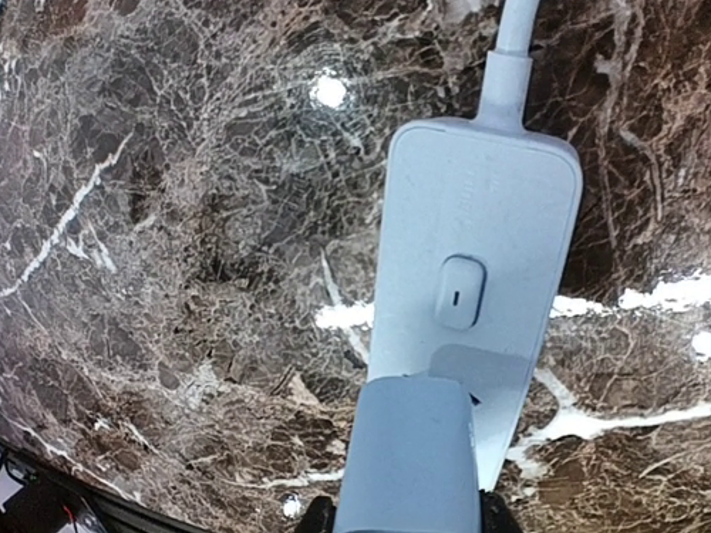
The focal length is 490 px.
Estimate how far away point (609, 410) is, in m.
0.143
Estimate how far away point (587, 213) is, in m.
0.123
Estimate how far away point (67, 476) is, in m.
0.373
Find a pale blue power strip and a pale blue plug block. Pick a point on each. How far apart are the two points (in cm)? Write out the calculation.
Pale blue power strip: at (484, 269), depth: about 11.0 cm
Pale blue plug block: at (407, 489), depth: about 8.1 cm
Offset across the image: about 4.3 cm
Depth offset = 11.0 - 8.1 = 2.9 cm
Total distance = sqrt(offset across the image^2 + depth offset^2) = sqrt(4.3^2 + 2.9^2) = 5.2 cm
